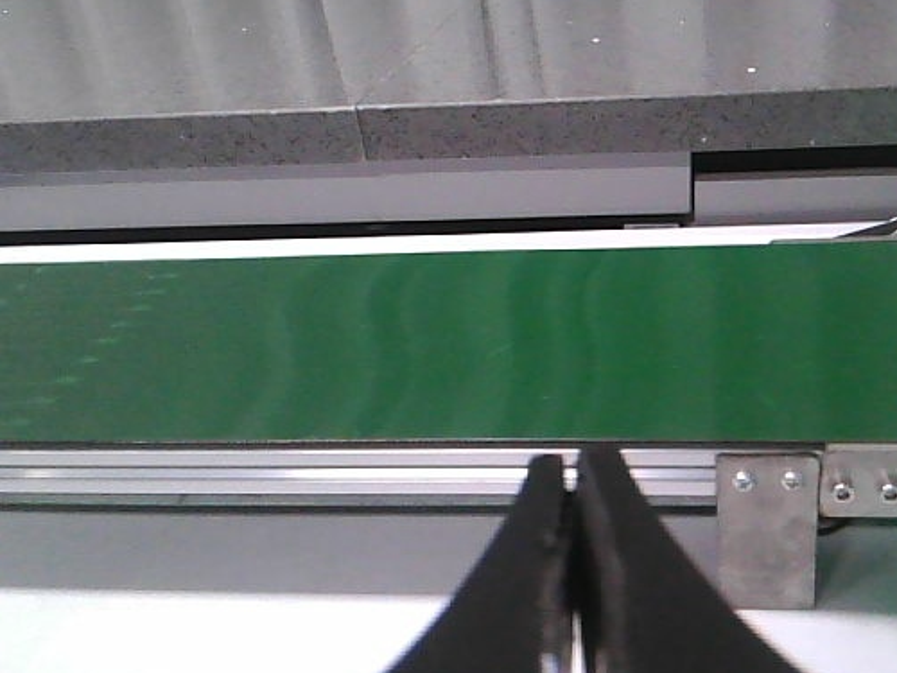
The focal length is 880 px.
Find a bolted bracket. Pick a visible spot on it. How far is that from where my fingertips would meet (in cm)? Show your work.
Where the fingertips would meet: at (589, 517), depth ≈ 11.7 cm
Bolted bracket: at (765, 489), depth ≈ 29.7 cm
Ahead = object depth - fingertip depth = 29.7 - 11.7 = 18.0 cm
Right of the fingertips ≈ 6.4 cm
Down from the fingertips ≈ 4.0 cm
Total distance = √(ahead² + right² + down²) = √(18.0² + 6.4² + 4.0²) = 19.5 cm
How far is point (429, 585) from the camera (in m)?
0.34
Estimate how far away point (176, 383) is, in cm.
35.0
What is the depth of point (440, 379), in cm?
34.1
